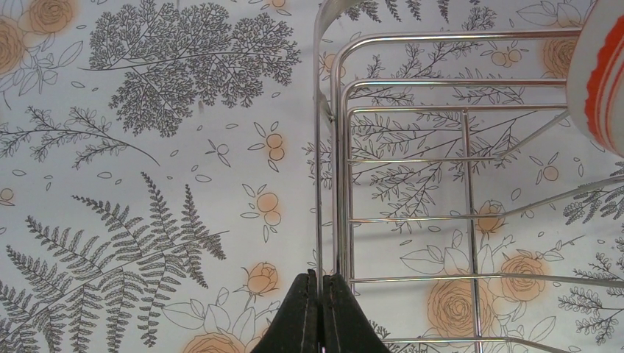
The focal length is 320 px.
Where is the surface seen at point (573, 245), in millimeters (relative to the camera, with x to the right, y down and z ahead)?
(156, 42, 188)

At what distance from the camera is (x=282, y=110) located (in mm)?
195

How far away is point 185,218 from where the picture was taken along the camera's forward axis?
0.617ft

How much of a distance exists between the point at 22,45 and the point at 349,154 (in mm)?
215

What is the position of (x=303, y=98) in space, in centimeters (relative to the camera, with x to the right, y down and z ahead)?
(-0.6, -4.7, 19.5)

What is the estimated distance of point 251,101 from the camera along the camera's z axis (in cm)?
19.5

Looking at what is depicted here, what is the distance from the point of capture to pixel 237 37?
199 mm

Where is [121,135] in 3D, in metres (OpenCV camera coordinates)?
(-0.117, -0.024, 0.192)

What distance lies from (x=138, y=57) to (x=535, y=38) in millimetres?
250

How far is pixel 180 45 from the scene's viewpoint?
0.198m

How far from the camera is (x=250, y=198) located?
0.190 meters

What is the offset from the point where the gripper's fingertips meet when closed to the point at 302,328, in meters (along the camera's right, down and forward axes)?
(-0.004, -0.004, -0.033)

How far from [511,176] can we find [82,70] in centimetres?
27.3

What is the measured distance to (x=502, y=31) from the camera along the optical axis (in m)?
0.199

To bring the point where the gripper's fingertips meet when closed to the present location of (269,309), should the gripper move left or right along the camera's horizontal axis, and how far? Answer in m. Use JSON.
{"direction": "left", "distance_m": 0.027}

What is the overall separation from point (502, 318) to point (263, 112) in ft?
0.612

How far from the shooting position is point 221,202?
7.45 inches

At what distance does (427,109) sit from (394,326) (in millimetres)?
131

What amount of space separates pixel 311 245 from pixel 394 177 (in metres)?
0.064

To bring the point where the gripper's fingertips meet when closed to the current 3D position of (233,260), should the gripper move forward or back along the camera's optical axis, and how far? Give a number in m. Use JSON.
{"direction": "forward", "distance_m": 0.091}

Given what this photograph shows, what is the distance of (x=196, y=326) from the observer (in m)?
0.182

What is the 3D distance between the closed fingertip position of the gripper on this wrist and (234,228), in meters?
0.105
